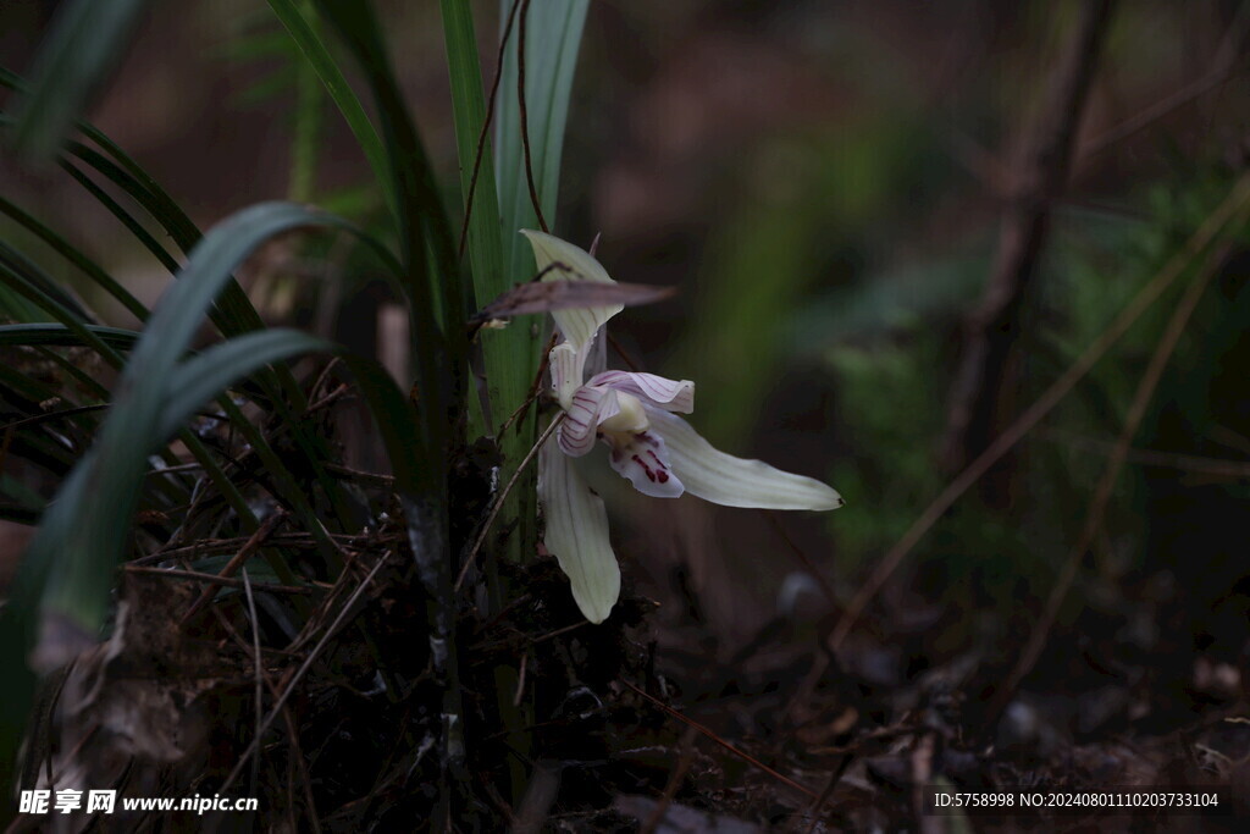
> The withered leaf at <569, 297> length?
Measured along its longest side, the withered leaf at <569, 297> is about 26 mm.
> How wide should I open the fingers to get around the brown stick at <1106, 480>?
The real width of the brown stick at <1106, 480> is roughly 3 mm.
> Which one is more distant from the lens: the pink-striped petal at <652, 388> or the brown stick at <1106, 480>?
Ranking the pink-striped petal at <652, 388> and the brown stick at <1106, 480> by depth, the farther comes out as the brown stick.
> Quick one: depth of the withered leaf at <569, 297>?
The range from the camera to the withered leaf at <569, 297> is 143 mm.
